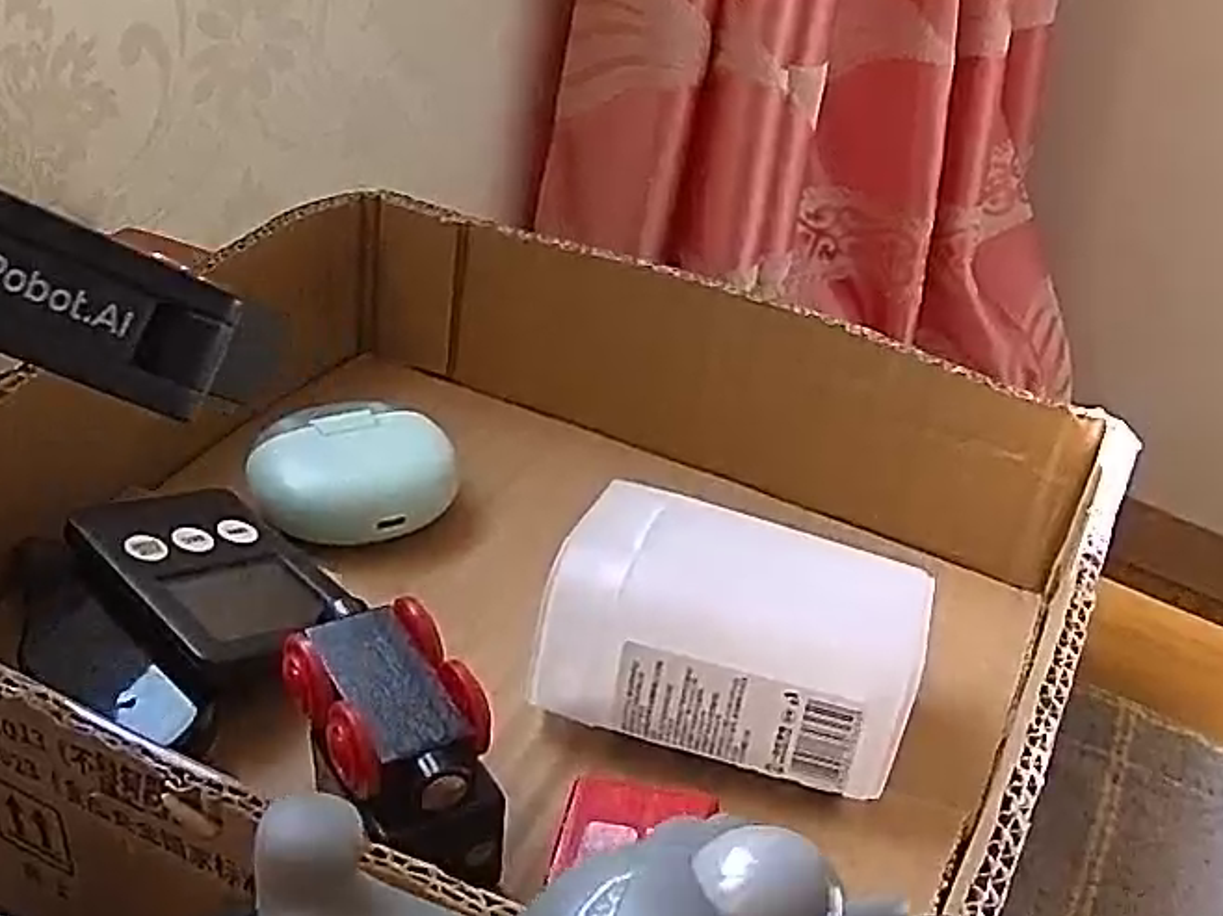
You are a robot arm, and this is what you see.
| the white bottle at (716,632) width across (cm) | 8 |
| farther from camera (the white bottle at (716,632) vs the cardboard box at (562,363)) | cardboard box |
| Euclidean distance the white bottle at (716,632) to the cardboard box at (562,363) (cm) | 17 |
